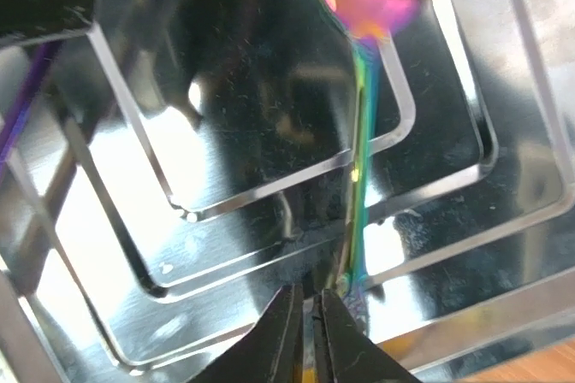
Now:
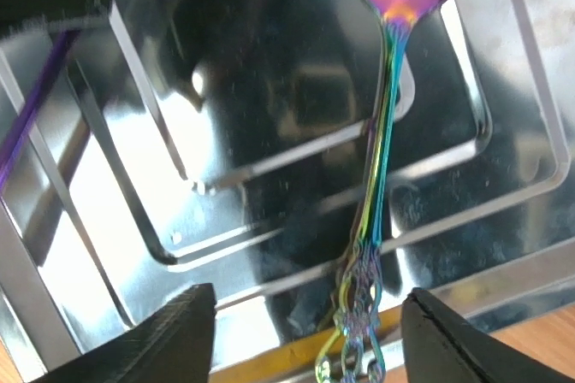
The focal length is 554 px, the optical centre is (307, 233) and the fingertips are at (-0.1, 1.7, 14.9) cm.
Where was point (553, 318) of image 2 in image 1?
[563, 347]
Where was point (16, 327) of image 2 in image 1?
out of view
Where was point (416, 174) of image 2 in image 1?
[417, 200]
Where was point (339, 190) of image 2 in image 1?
[338, 218]
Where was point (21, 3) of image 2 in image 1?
out of view
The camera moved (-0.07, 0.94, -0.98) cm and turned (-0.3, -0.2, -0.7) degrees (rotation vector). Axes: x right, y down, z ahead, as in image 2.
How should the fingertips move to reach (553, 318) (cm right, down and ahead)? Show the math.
In image 1: (563, 347)
Lens distortion: small
Corrected for the turn = (563, 347) rotated by (0.3, 0.2, 0.7) degrees = (564, 347)
Shift in y = 347 - 318 = 29 px
Pixels from centre = 347 - 233 = 114 px
Depth = (focal length * move down - pixels from centre * move ahead) / shift = (554 * 0.94 - 114 * (-0.98)) / 29 = (520.76 - (-111.72)) / 29 = 632.48 / 29 = 21.8 cm
Right of the camera = (x - centre x) * depth / focal length = (553 - 307) * 21.8 / 554 = 9.7 cm
Down from the camera = (y - centre y) * depth / focal length = (318 - 233) * 21.8 / 554 = 3.3 cm
From the fingertips = (right, down, depth) - fingertips = (9.7, 3.3, 21.8) - (-0.1, 1.7, 14.9) = (9.8, 1.6, 6.9) cm
Between the fingers? no
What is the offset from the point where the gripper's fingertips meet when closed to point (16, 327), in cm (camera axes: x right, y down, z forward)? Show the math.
In image 1: out of view, so can't triangulate
Depth by eye: about 20.8 cm
Right of the camera = (x - centre x) * depth / focal length = (16 - 307) * 20.8 / 554 = -10.9 cm
Down from the camera = (y - centre y) * depth / focal length = (327 - 233) * 20.8 / 554 = 3.5 cm
From the fingertips = (right, down, depth) - fingertips = (-10.9, 3.5, 20.8) - (-0.1, 1.7, 14.9) = (-10.8, 1.8, 5.9) cm
Between the fingers? no
